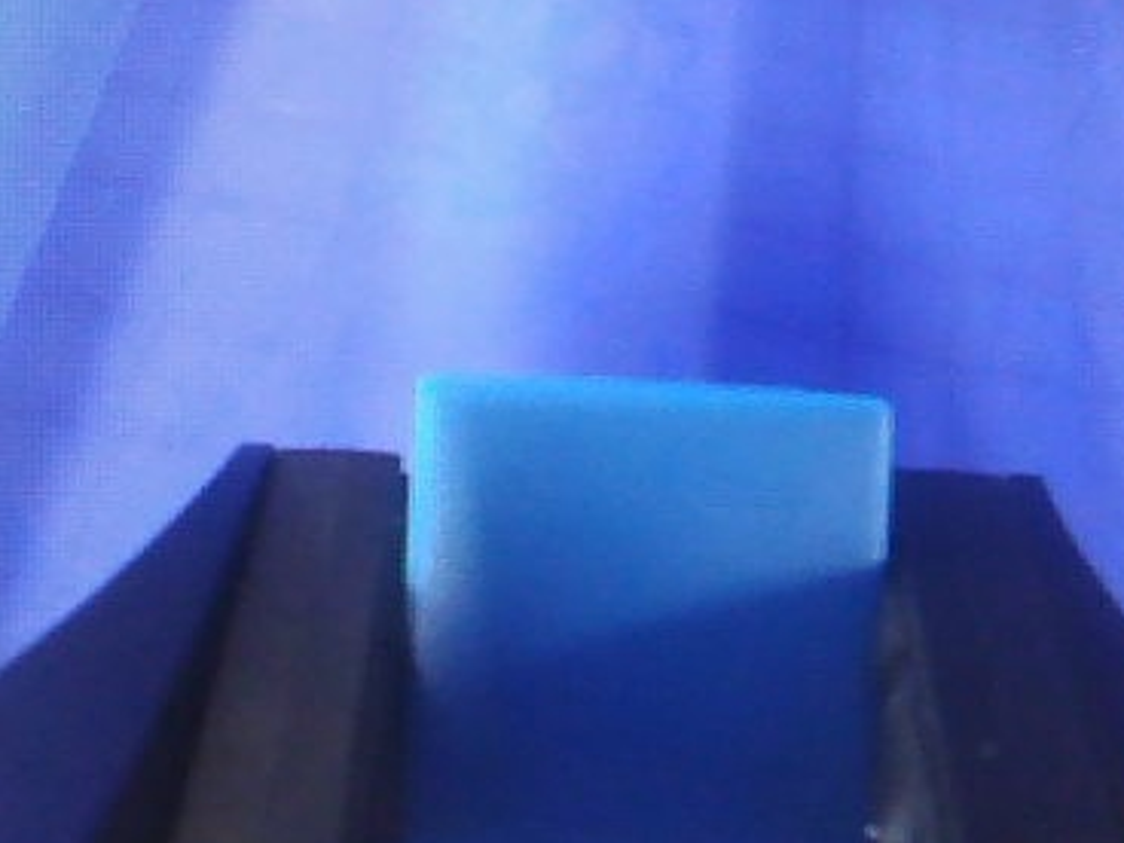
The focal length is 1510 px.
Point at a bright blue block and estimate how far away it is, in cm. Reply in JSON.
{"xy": [642, 557], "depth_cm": 10.4}
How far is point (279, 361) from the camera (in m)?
0.338
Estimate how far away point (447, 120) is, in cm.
38.4
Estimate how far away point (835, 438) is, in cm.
10.5
